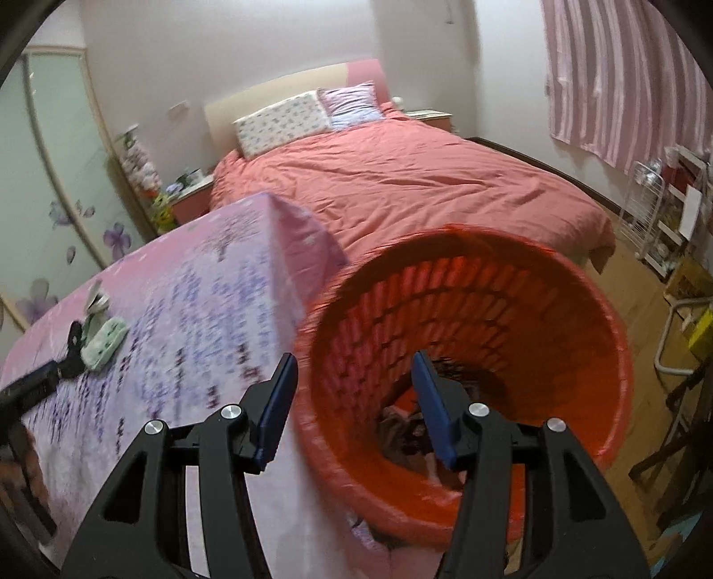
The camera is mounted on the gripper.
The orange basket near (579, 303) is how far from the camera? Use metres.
0.223

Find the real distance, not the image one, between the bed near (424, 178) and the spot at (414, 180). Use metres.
0.040

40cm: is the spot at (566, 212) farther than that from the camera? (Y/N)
Y

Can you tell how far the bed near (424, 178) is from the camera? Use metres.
1.005

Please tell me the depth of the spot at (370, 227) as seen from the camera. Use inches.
31.9

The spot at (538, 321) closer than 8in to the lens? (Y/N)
N

